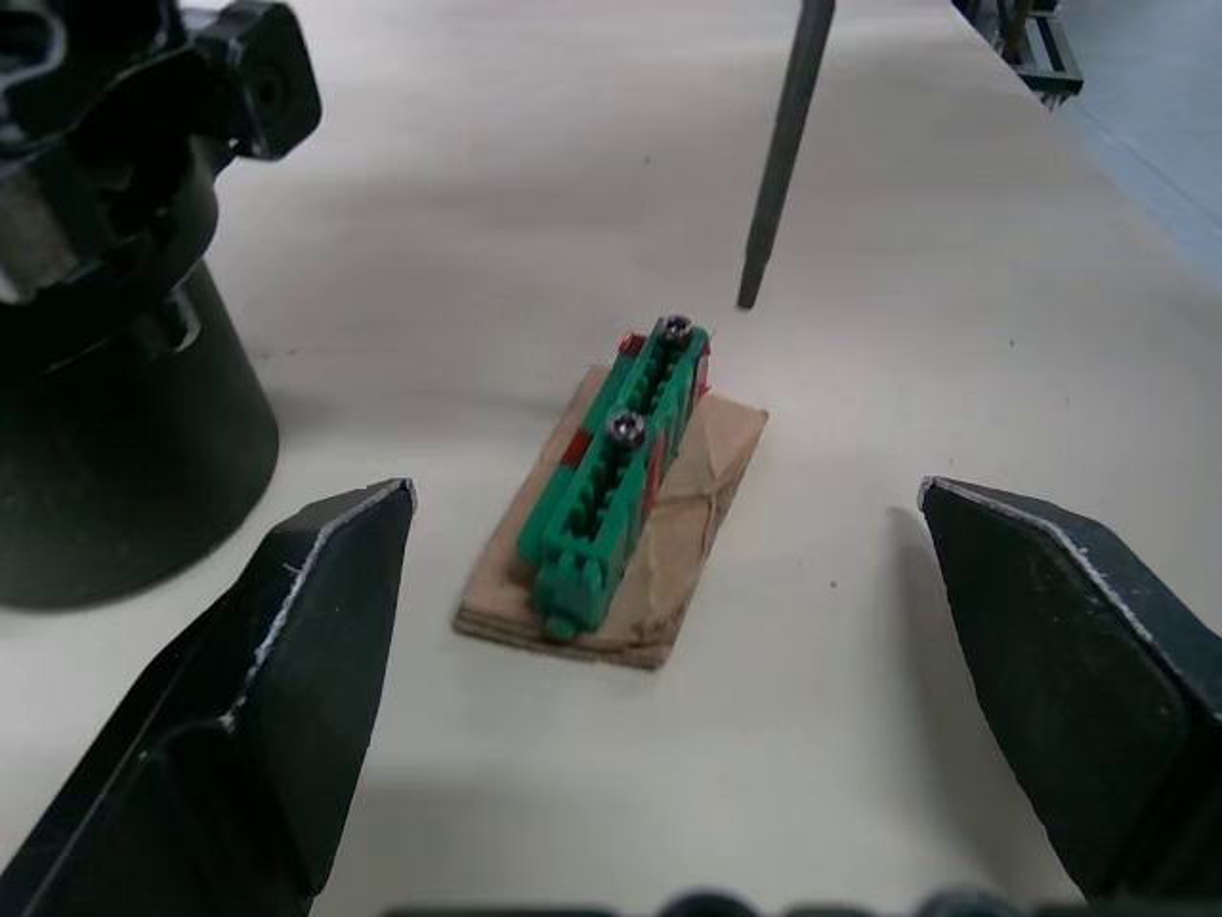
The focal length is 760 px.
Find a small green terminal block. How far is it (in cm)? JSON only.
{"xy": [579, 535], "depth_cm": 9.2}
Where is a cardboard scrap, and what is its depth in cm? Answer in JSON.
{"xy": [638, 635], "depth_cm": 9.3}
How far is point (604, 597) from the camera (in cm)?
9.1
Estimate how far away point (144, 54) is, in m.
0.062
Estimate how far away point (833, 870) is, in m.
0.077
